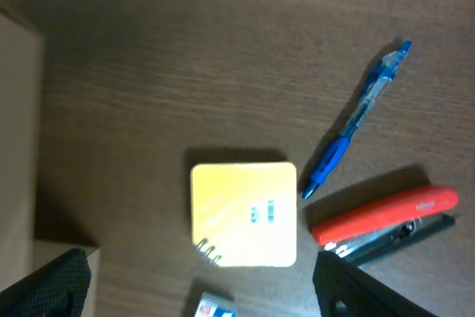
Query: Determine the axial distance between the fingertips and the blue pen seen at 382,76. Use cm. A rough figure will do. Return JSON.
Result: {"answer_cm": 15}
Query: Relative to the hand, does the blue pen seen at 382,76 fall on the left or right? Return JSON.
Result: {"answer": "right"}
